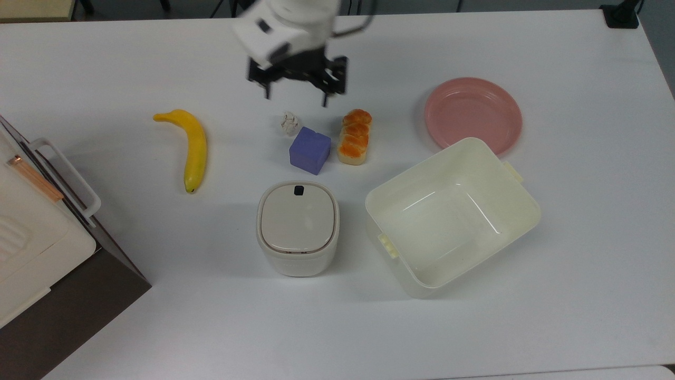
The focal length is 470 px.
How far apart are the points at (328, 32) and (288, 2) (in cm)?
7.8
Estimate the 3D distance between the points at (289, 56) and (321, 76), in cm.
9.5
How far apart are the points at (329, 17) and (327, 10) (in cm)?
1.6
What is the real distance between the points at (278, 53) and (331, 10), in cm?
8.0
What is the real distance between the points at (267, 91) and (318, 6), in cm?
22.5
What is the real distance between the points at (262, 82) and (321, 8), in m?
0.202
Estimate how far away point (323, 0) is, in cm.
53.5
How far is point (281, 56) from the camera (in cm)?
62.5
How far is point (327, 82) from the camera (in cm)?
72.4
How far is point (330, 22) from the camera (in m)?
0.579
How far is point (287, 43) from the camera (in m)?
0.566
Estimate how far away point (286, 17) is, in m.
0.547
